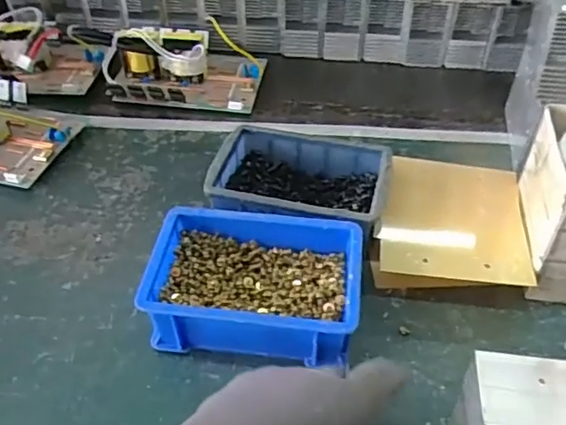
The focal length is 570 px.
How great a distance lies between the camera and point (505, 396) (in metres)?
0.288

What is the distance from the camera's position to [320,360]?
1.288ft

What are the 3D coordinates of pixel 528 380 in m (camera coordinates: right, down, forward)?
(0.126, 0.087, 0.295)

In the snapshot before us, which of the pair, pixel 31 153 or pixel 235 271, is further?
pixel 31 153

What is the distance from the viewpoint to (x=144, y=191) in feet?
1.765

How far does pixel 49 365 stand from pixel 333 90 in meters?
0.422

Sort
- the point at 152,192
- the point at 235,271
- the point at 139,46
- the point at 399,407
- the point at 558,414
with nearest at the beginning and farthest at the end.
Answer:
the point at 558,414 → the point at 399,407 → the point at 235,271 → the point at 152,192 → the point at 139,46

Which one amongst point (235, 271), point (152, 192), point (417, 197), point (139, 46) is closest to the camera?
point (235, 271)

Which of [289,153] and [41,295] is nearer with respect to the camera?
[41,295]

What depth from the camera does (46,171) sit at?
556mm

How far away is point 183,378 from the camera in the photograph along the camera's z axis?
39.7 cm

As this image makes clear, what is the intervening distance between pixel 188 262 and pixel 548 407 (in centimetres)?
25.5

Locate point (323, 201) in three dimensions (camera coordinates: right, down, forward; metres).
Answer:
(0.036, -0.010, 0.514)

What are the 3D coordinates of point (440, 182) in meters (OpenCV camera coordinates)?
(0.135, -0.026, 0.492)

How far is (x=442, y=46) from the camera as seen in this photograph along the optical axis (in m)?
0.675

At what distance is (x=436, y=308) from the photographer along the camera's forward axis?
438 mm

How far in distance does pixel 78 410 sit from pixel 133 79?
40.7 cm

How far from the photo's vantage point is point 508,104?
61.1 cm

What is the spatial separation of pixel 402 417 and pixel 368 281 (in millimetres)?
114

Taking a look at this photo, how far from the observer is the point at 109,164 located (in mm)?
570

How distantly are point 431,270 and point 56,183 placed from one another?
1.168 ft

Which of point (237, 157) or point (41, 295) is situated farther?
point (237, 157)

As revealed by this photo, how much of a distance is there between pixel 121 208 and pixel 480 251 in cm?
31.1
